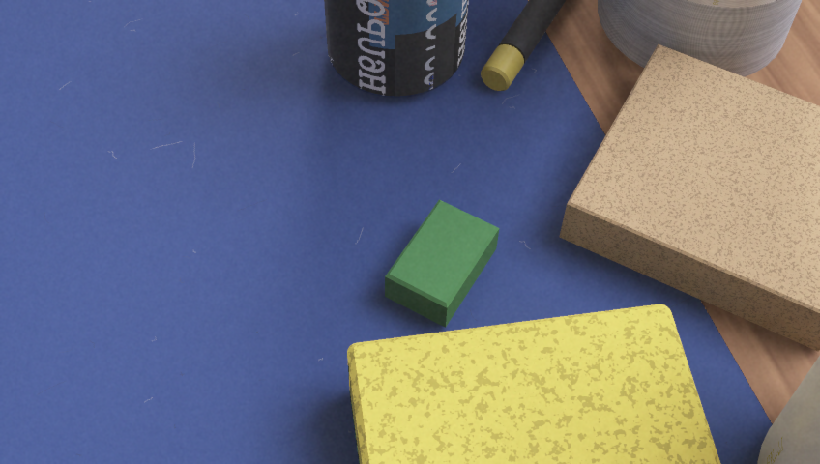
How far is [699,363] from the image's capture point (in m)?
0.359

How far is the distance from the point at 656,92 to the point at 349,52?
11.1 centimetres

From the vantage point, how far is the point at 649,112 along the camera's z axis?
390 millimetres

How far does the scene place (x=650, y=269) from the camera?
37.3 cm

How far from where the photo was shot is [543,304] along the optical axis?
371 mm

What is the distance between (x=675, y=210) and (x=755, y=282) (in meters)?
0.035

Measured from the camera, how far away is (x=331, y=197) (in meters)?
0.394

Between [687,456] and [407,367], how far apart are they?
8.2cm

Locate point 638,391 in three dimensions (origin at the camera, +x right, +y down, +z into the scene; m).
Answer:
(0.066, 0.046, 0.319)

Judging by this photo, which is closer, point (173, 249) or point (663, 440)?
point (663, 440)

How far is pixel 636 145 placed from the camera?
0.382 meters

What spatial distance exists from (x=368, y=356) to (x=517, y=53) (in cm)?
15.0

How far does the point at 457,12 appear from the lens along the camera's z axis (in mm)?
395

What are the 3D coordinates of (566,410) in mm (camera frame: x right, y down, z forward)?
(44, 51, 315)

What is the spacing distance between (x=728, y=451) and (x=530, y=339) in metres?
0.074

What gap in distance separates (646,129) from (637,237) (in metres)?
0.045

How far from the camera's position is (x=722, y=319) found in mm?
368

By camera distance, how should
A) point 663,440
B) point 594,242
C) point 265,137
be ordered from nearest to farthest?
point 663,440 < point 594,242 < point 265,137

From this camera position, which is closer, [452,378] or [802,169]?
[452,378]

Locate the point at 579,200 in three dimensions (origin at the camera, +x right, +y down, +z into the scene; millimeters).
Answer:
(56, -10, 368)

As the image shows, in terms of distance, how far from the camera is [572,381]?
0.320 meters

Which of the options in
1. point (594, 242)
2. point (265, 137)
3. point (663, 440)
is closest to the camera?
point (663, 440)

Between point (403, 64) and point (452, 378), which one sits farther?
point (403, 64)
